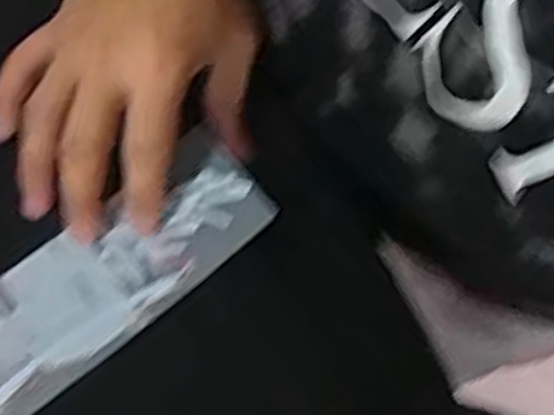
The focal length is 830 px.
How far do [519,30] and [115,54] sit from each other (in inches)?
6.93

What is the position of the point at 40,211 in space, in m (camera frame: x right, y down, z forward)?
(-0.114, 0.002, 0.393)

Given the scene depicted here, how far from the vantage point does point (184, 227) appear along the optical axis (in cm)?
39.7

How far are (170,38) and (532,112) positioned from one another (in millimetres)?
154

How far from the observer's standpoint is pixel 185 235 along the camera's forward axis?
1.302 feet

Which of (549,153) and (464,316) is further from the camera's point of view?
(464,316)

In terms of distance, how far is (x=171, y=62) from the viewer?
35.9 cm

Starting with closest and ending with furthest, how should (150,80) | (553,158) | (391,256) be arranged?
(553,158), (150,80), (391,256)

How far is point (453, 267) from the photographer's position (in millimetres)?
491

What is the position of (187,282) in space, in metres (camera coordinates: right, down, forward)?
(-0.043, 0.036, 0.392)

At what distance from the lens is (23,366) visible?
1.250ft

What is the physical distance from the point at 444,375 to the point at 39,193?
9.91 inches

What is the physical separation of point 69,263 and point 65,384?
0.06 m

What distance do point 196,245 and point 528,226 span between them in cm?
15.1

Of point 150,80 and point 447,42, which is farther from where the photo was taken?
point 150,80

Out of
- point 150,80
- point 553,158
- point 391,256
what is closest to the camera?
point 553,158

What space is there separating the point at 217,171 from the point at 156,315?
75mm

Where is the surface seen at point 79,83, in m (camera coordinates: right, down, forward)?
(-0.090, -0.056, 0.371)

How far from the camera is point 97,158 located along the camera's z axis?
372 millimetres

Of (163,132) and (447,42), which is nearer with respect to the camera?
(447,42)

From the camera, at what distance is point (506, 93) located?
0.30 meters

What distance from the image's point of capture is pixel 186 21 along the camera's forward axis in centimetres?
36.0

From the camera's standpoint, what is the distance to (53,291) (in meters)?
0.39
